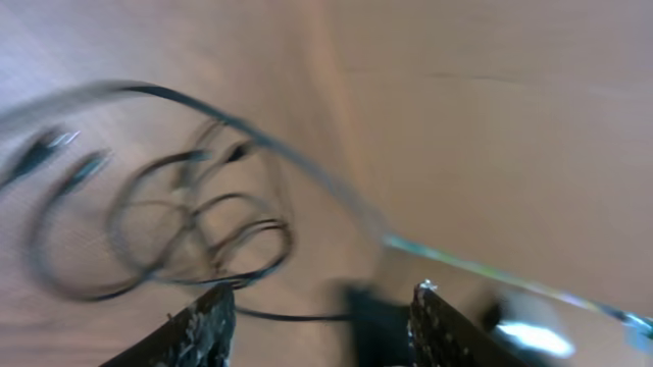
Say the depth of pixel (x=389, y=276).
1139 mm

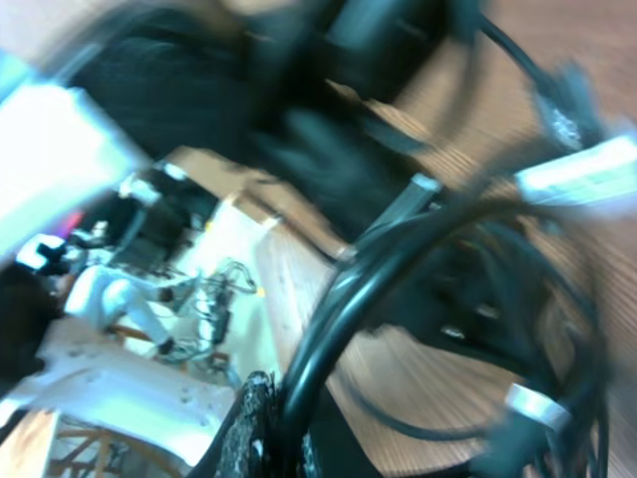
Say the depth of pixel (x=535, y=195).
174 mm

